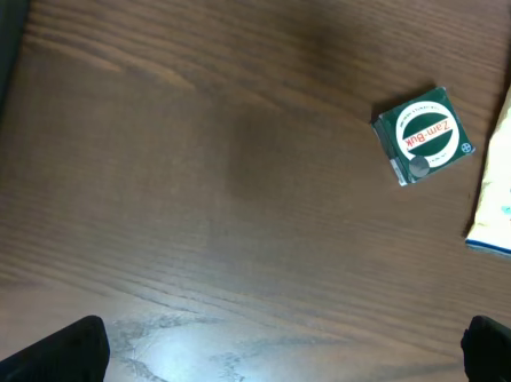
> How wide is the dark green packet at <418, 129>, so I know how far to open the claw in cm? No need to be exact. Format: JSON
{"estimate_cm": 6}
